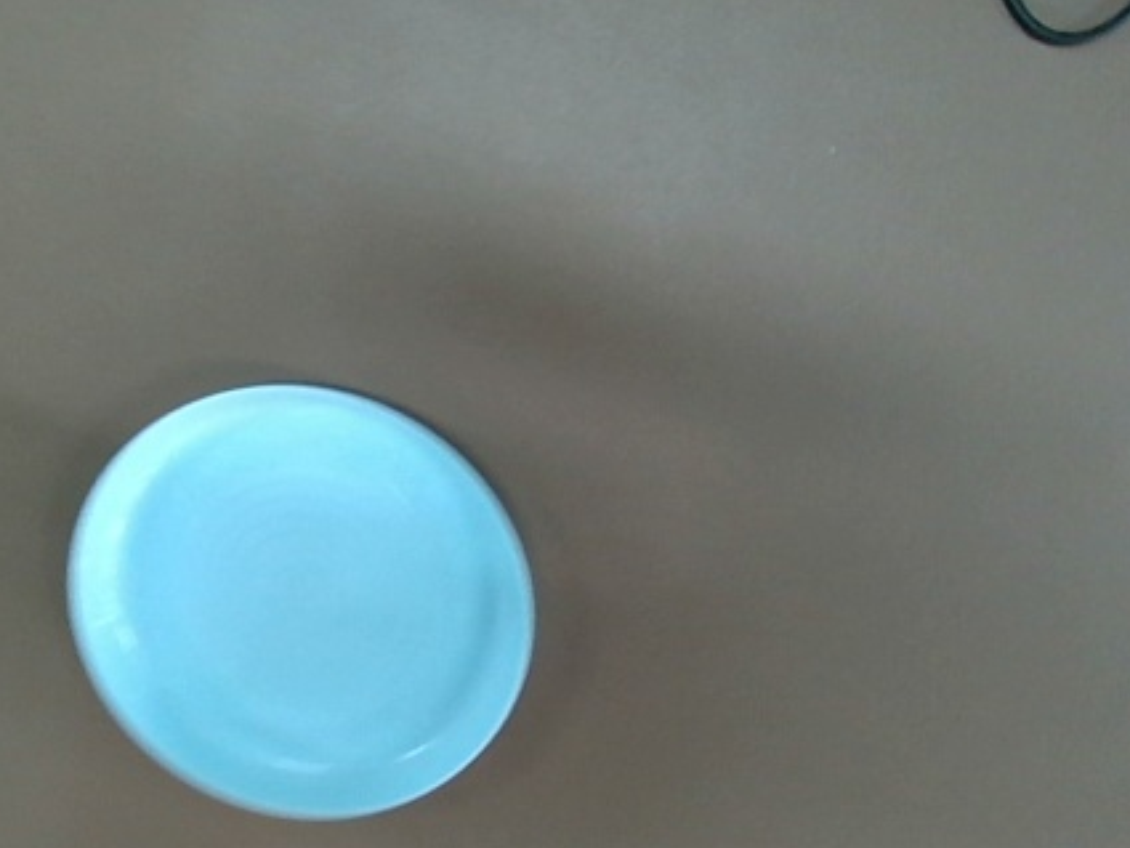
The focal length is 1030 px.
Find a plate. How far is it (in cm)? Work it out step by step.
Location: (299, 583)
Edge pixels: (70, 602), (533, 602)
Apparent size = 533 − 70 = 463 px
True size ≈ 18.8 cm
Depth = focal length × true size / apparent size = 1030 × 18.8 / 463 = 41.8 cm
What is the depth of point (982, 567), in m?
0.388
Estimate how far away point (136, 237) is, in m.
0.386
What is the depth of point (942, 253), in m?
0.353
